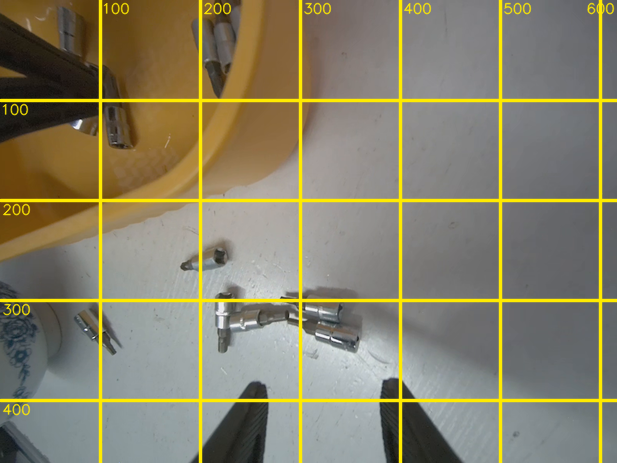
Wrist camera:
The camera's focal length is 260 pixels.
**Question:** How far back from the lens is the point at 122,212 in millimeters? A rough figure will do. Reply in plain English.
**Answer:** Roughly 80 mm.

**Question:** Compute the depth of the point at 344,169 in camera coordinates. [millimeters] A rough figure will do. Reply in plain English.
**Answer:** Depth: 123 mm.

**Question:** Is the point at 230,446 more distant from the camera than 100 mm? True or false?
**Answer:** false

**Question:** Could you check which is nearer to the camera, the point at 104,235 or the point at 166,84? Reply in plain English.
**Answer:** The point at 166,84 is closer to the camera.

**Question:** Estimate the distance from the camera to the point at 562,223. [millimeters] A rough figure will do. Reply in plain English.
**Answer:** I'd say 102 mm.

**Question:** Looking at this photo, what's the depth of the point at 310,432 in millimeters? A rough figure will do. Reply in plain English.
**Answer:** About 140 mm from the camera.

